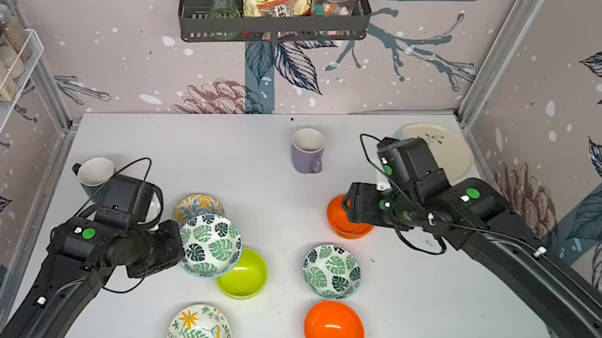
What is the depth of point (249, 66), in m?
1.176
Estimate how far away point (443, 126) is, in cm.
120.0
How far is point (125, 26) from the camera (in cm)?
106.8
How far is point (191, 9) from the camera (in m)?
0.961
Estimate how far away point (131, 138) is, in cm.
119.6
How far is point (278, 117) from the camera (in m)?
1.267
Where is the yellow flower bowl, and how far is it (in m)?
(199, 337), 0.829 m
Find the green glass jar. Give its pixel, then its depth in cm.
(224, 7), 95.0 cm
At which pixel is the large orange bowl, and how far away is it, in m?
(334, 330), 0.825 m
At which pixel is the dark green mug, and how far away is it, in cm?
(96, 175), 101.6 cm
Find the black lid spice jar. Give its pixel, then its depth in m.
(6, 36), 0.847 m
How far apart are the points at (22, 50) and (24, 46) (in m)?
0.016
